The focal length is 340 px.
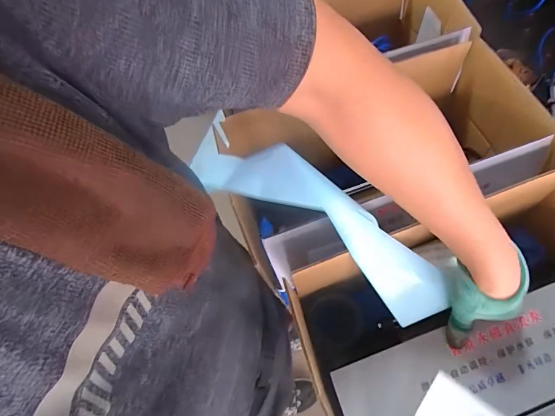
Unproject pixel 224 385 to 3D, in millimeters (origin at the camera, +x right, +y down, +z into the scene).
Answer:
(-48, 166, 329)

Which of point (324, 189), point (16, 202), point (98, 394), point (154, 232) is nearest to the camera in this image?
point (16, 202)

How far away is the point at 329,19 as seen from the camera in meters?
0.24

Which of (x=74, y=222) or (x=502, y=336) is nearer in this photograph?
(x=74, y=222)

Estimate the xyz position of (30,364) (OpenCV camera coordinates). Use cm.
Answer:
(-11.3, 7.2, 17.2)

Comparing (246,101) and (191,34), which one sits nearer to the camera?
(191,34)

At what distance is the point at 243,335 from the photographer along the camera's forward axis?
361 mm

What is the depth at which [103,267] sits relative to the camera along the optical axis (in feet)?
0.59

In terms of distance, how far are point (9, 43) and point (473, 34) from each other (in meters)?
0.55

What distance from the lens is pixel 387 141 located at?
27.8 cm

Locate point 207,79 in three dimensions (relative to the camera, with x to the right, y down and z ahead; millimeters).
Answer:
(-41, -78, 215)

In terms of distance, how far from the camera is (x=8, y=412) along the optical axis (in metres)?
0.17

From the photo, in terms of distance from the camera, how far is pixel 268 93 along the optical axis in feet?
0.79

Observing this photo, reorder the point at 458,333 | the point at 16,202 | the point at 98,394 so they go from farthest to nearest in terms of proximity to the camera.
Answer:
the point at 458,333 → the point at 98,394 → the point at 16,202

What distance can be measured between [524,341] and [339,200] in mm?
297

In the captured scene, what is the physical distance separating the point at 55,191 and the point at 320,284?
364 millimetres

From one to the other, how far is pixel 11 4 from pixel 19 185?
7.3 cm

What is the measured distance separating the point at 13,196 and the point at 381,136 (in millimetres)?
236

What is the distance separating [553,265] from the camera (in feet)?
1.52

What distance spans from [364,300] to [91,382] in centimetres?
36.4

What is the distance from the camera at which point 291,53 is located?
22.5 centimetres

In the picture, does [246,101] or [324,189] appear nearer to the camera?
[246,101]

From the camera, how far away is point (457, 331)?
389mm
